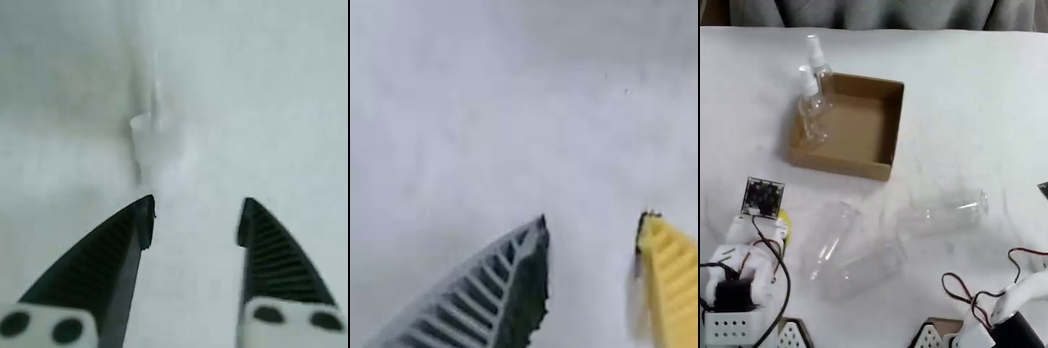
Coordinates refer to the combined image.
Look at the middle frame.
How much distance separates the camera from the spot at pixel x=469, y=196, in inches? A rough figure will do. Somewhere near 7 inches.
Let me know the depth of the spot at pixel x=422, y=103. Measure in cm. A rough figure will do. That's 20 centimetres.
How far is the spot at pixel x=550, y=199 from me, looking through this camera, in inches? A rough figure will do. The camera is 7 inches from the spot at pixel x=550, y=199.
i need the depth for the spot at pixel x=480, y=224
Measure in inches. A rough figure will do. Looks like 7 inches.
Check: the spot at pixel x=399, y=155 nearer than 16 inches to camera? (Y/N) Y
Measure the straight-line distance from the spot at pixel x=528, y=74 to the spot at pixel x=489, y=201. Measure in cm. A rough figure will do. Straight line: 4 centimetres.
